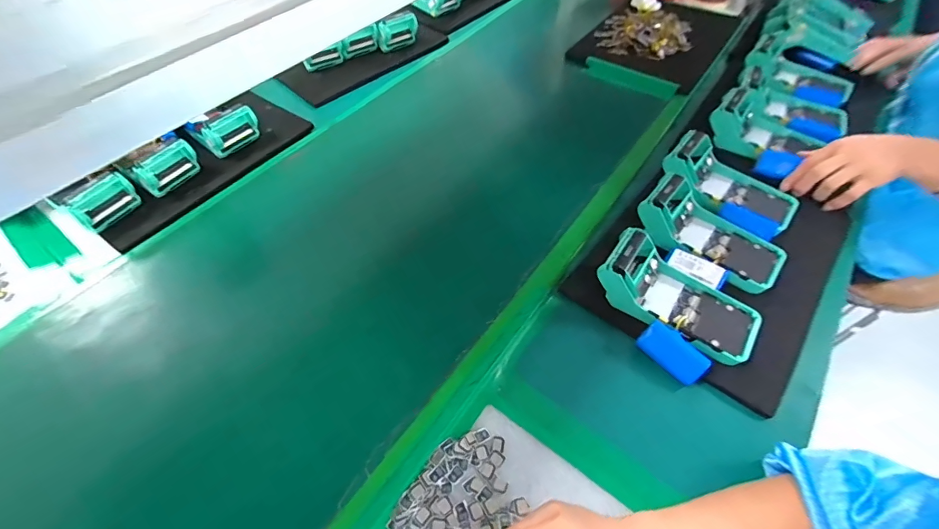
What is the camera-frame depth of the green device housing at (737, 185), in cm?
54.4
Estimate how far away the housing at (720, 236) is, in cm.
50.0
